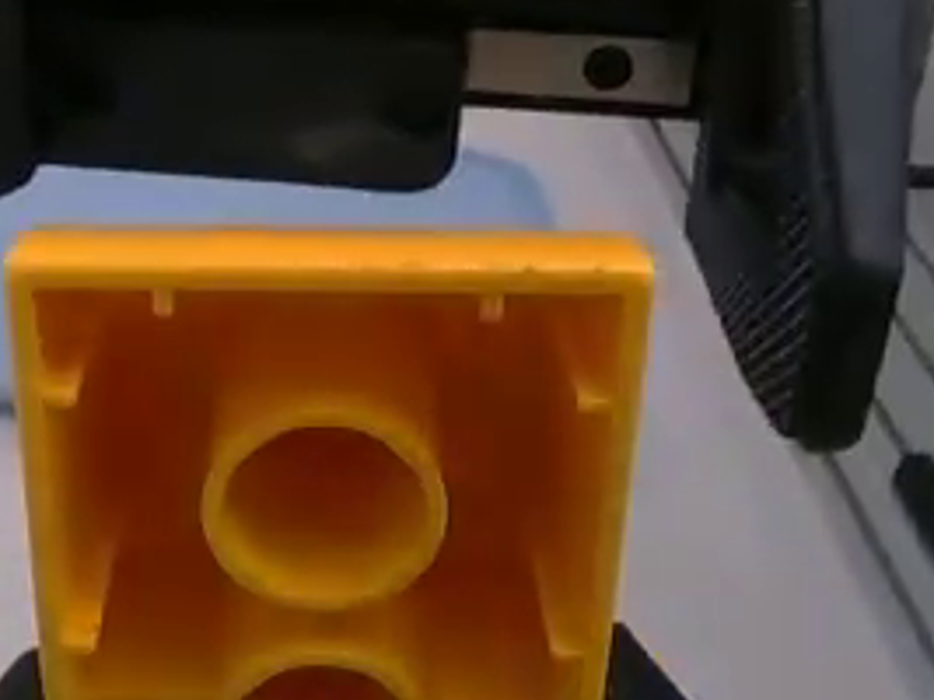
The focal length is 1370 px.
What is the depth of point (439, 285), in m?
0.071
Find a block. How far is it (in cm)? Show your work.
Pixel: (327, 456)
Opposite edges: (43, 637), (606, 637)
Size in the image = 606 - 43 = 563 px
Physical size ≈ 3.2 cm
Distance = focal length · physical size / size in the image = 1370 · 3.2 / 563 = 7.8 cm
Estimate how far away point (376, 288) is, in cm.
7.1
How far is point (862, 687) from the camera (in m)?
0.492
